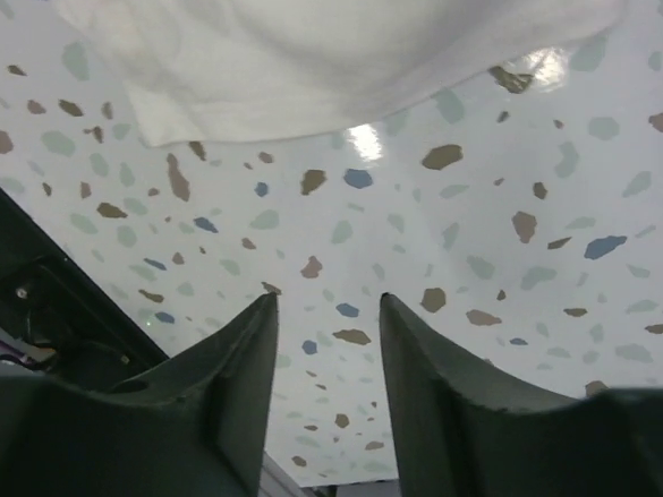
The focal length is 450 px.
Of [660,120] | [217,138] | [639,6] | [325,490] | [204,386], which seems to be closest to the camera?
[204,386]

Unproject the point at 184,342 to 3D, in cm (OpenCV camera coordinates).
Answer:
(-11.8, 7.6, 35.7)

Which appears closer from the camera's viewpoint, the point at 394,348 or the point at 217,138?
the point at 394,348

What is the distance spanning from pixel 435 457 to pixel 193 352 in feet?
0.174

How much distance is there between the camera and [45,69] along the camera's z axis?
0.781 ft

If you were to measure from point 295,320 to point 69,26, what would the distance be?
0.218 meters

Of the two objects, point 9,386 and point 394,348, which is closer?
point 9,386

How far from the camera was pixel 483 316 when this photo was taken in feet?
0.936

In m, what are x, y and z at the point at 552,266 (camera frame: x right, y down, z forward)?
(0.127, 0.010, 0.254)

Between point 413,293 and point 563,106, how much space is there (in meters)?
0.136

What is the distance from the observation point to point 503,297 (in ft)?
0.895

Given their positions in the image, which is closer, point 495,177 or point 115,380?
point 495,177

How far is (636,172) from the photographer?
0.215 metres

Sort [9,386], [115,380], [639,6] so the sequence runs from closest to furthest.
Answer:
[9,386] → [639,6] → [115,380]

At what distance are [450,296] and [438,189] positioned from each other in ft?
0.249

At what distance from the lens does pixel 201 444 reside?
0.201 ft

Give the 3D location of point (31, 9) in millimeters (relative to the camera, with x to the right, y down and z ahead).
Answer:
(-150, -120, 221)

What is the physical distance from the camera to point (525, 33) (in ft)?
0.620

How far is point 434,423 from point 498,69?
0.179 m

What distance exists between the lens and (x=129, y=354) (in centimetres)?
35.9

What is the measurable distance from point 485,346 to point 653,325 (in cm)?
9.8

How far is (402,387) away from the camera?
9.9cm

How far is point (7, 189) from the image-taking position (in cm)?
29.4
